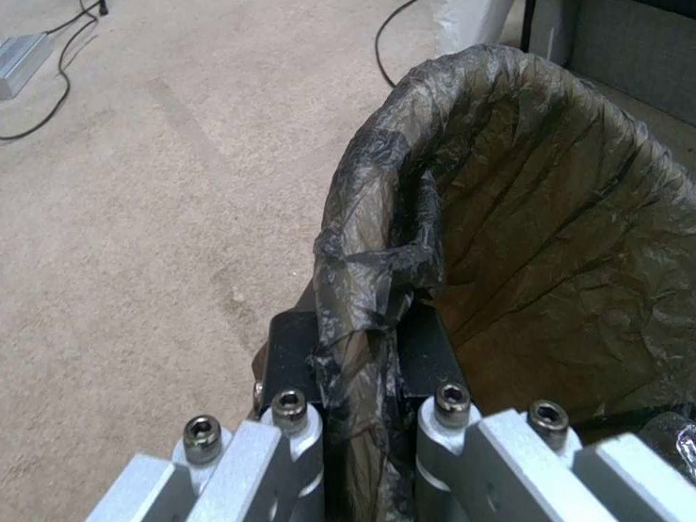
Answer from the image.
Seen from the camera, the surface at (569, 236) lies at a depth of 20.9 centimetres.
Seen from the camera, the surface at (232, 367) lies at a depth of 64.7 centimetres.
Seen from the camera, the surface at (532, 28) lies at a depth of 99.2 centimetres.
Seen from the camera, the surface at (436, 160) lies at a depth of 16.8 centimetres.
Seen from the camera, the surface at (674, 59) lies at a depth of 88.0 centimetres.
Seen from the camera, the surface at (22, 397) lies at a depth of 62.5 centimetres.
